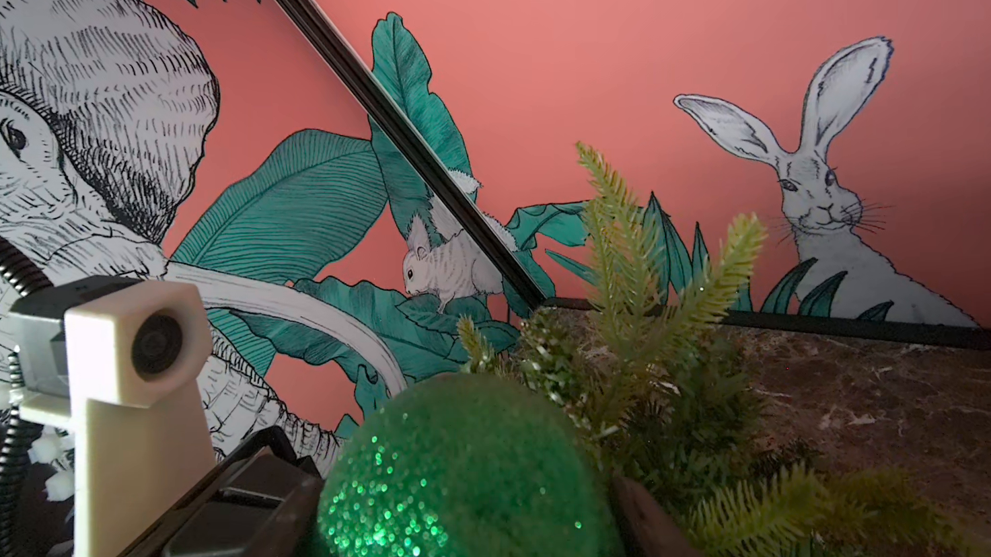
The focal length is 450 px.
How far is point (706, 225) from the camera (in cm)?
53.0
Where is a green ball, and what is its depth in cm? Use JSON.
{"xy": [465, 530], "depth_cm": 6.6}
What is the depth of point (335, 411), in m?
0.725
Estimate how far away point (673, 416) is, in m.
0.179
